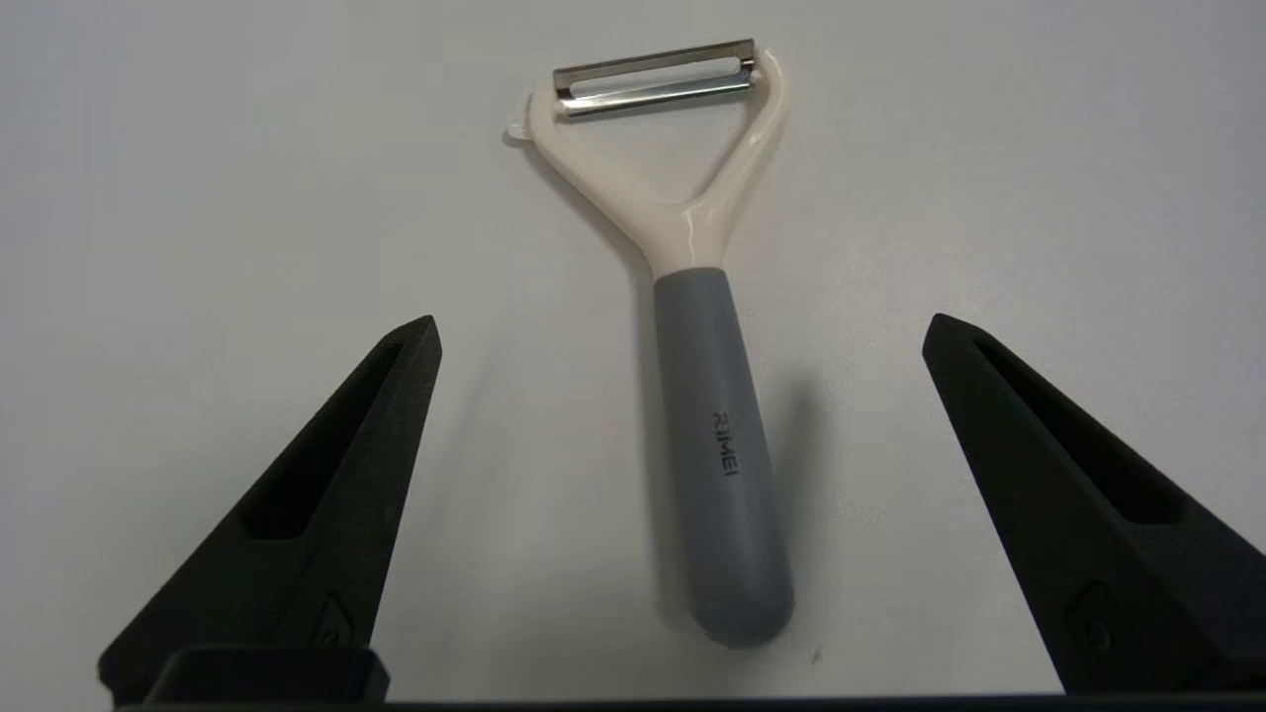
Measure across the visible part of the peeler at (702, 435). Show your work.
True size: about 15.0 cm
Endpoints: (643, 56), (736, 647)
Size in pixels = sqrt((736 - 643)^2 + (647 - 56)^2) = 598 px
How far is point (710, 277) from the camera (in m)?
0.156
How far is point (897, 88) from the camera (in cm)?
17.9
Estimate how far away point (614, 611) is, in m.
0.161
